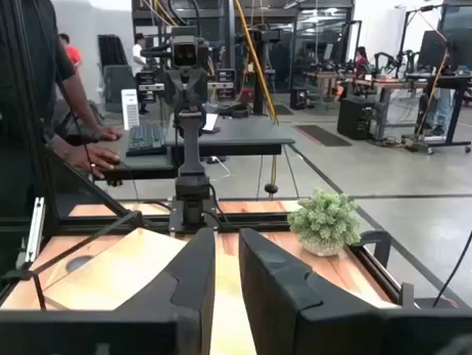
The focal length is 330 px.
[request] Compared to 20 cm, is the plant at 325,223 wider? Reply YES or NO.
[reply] NO.
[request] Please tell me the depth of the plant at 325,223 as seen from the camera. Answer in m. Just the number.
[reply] 0.672
